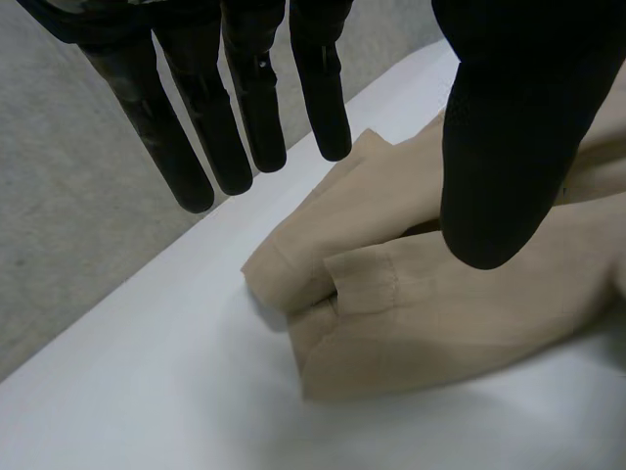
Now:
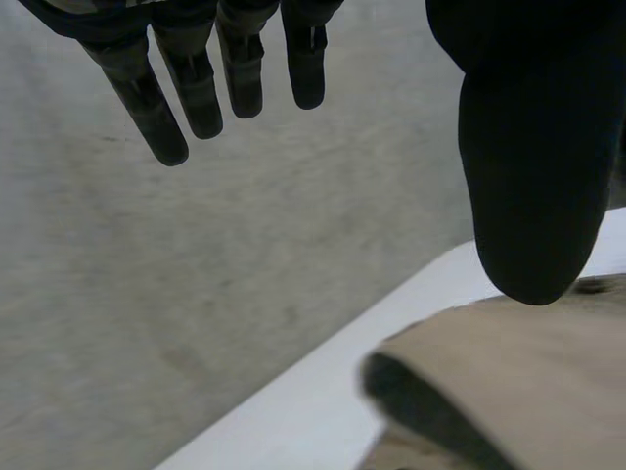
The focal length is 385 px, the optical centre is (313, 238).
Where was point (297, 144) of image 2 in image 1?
out of view
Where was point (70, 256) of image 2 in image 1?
[35, 49]
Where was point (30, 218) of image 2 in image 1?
out of view
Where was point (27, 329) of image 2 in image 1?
[16, 125]
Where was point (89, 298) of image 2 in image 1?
[68, 95]
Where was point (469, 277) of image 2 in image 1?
[428, 66]
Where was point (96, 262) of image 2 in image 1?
[64, 58]
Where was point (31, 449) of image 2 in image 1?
[58, 232]
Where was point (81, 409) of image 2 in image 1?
[91, 199]
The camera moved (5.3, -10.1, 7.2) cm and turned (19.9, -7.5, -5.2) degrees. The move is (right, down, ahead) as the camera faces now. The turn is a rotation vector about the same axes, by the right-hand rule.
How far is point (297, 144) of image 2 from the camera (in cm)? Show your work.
Same point in image 1: out of view, so can't triangulate
Depth ≈ 70.3 cm
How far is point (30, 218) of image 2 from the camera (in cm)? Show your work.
Same point in image 1: out of view, so can't triangulate
Depth ≈ 47.3 cm
